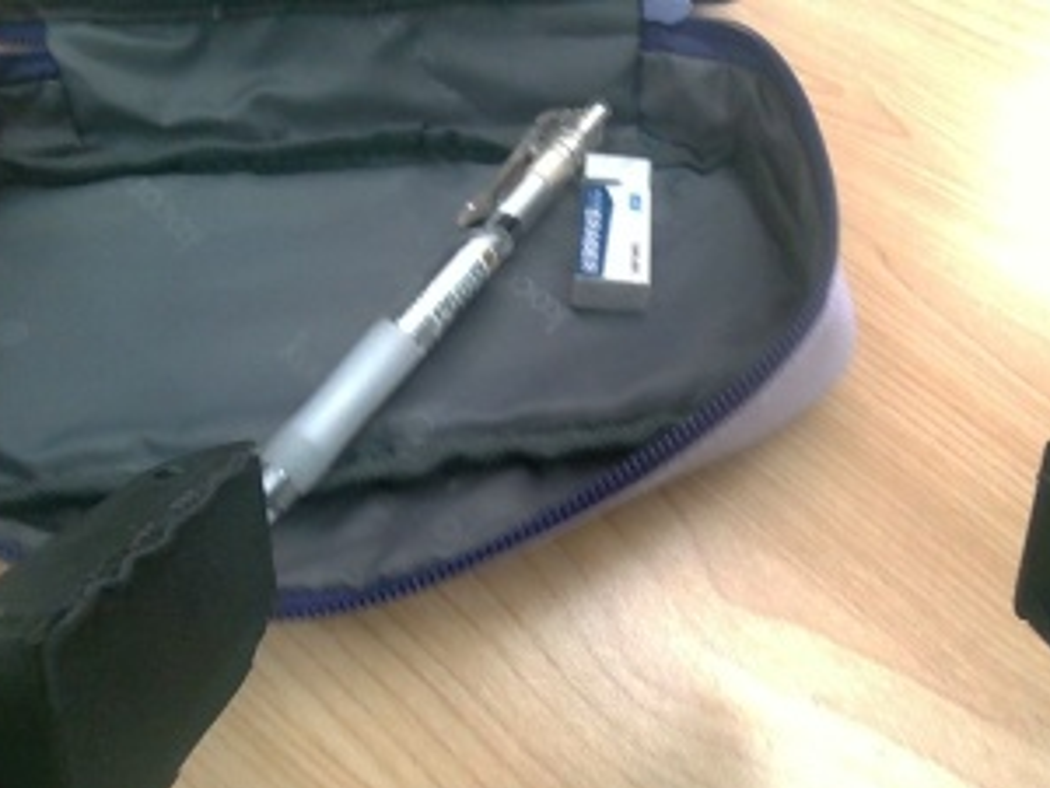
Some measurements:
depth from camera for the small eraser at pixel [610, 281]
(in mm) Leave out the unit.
175
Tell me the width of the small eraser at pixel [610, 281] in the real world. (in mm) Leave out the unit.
16
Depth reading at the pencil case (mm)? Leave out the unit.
189
